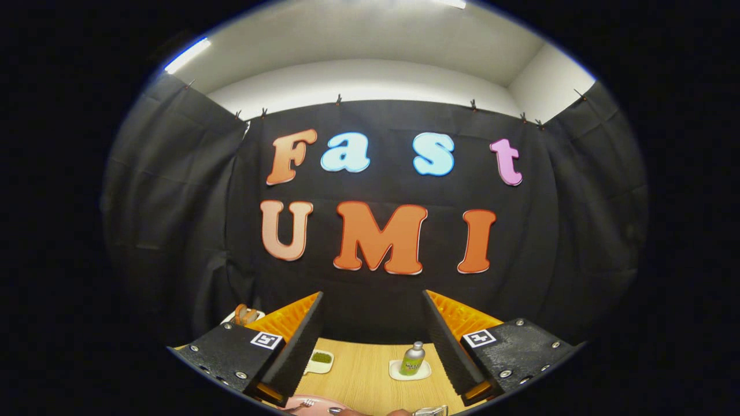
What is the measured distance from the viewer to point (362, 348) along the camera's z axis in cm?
57.5

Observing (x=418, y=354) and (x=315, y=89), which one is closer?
(x=418, y=354)

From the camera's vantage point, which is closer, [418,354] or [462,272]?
[418,354]

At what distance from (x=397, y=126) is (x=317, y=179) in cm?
46.4

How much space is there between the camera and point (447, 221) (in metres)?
0.711

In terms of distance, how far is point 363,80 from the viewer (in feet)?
3.245

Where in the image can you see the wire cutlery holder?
[430, 411]

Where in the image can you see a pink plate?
(319, 404)

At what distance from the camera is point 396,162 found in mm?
761

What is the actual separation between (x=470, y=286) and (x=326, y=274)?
611 millimetres

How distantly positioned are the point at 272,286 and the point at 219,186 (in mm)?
709

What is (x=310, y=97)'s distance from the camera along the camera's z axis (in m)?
0.975

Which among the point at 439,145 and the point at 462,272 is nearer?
the point at 462,272

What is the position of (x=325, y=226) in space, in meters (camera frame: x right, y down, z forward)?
(-0.203, 0.053, 0.764)

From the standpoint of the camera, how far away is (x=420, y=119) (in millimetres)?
782

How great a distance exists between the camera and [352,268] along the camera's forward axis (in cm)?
73.0

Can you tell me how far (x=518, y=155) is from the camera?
0.708m

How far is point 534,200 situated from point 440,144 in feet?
1.835

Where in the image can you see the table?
(361,375)

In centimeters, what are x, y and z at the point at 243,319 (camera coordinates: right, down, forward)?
(-39.8, 36.3, 38.2)
